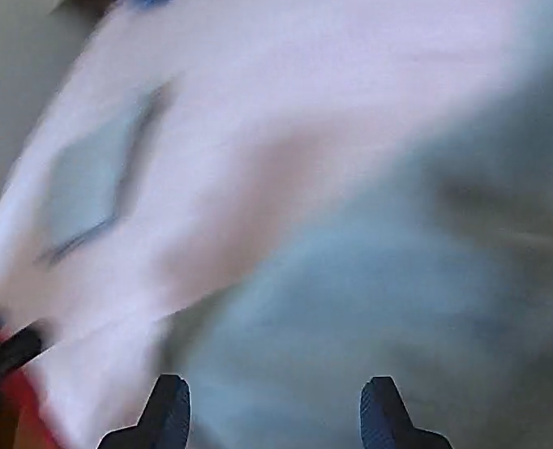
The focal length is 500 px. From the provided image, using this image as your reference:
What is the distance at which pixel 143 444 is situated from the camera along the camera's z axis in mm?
83

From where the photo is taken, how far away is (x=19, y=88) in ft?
5.445

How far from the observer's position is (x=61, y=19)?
1.727 meters

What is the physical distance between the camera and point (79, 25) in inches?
70.04
